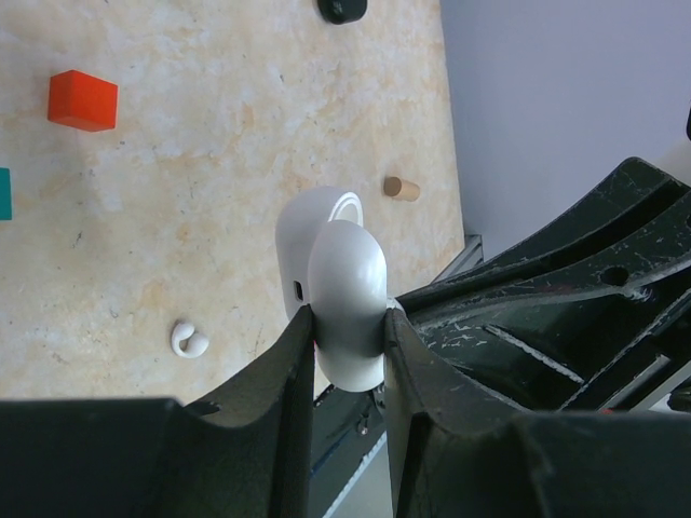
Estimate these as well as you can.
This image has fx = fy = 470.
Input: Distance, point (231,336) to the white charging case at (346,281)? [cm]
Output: 27.2cm
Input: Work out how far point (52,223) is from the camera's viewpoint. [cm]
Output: 26.3cm
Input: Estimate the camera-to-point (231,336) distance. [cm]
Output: 37.6cm
